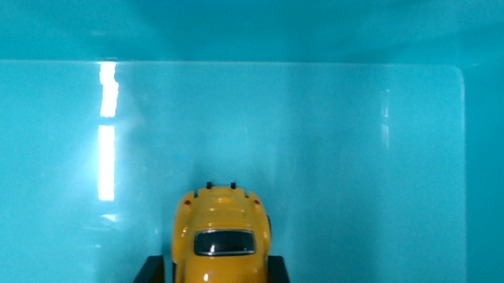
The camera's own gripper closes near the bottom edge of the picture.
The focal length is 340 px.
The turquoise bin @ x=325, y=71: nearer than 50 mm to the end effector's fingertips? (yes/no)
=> No.
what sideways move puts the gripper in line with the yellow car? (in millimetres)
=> Right by 4 mm.
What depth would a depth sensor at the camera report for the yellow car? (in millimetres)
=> ~133 mm.
